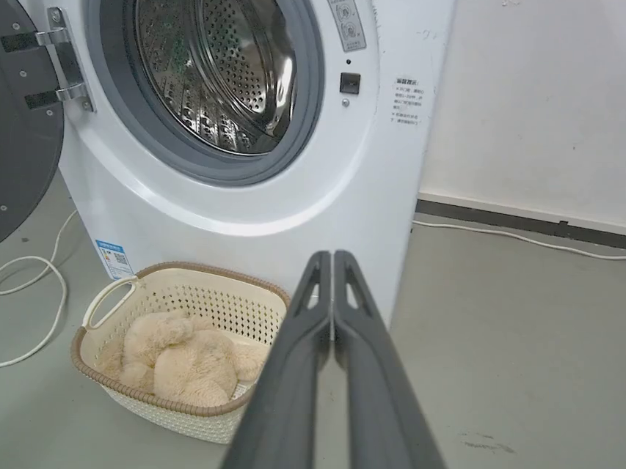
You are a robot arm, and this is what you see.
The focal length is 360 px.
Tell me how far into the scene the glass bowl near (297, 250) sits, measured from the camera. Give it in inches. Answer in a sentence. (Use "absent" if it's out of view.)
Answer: absent
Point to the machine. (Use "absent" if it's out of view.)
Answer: (268, 200)
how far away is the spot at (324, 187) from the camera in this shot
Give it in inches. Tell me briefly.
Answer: About 19.6 inches from the camera.
